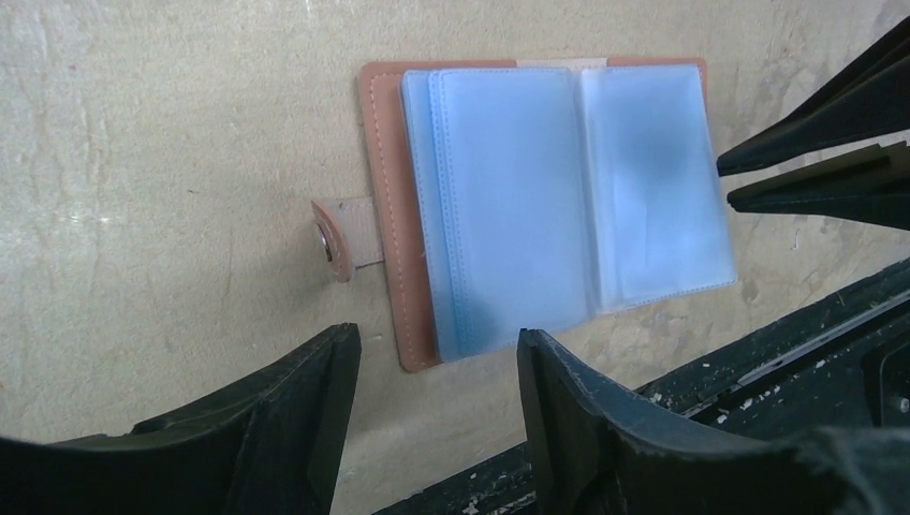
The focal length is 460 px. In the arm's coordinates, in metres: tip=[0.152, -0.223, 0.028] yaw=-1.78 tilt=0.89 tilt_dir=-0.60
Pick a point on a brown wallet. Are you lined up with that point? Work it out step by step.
Brown wallet: pixel (370, 231)
Where the gripper would land, going straight down: (419, 327)
Error right in the picture ~ -0.016 m
Error up in the picture ~ 0.033 m
Picture right, in the arm's axes = (cos(yaw), sin(yaw)) = (cos(-1.78), sin(-1.78)) = (-0.208, -0.978)
Picture up, in the arm's axes = (-sin(yaw), cos(yaw)) = (0.978, -0.208)
Move = error right * picture right + error up * picture up = -0.016 * (-0.208, -0.978) + 0.033 * (0.978, -0.208) = (0.036, 0.009) m
Goal = tip + move = (0.152, -0.223) + (0.036, 0.009) = (0.188, -0.214) m
Length of the move = sqrt(0.036**2 + 0.009**2) = 0.037 m
Lined up (within 0.02 m)? 0.037 >= 0.02, so no
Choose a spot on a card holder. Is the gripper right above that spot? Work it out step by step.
Card holder: pixel (573, 219)
Where the gripper would land, going straight down: (419, 327)
Error right in the picture ~ 0.060 m
Error up in the picture ~ 0.039 m
Picture right, in the arm's axes = (cos(yaw), sin(yaw)) = (cos(-1.78), sin(-1.78)) = (-0.208, -0.978)
Picture up, in the arm's axes = (-sin(yaw), cos(yaw)) = (0.978, -0.208)
Move = error right * picture right + error up * picture up = 0.060 * (-0.208, -0.978) + 0.039 * (0.978, -0.208) = (0.026, -0.067) m
Goal = tip + move = (0.152, -0.223) + (0.026, -0.067) = (0.178, -0.290) m
Length of the move = sqrt(0.026**2 + (-0.067)**2) = 0.072 m
Lined up (within 0.02 m)? 0.072 >= 0.02, so no
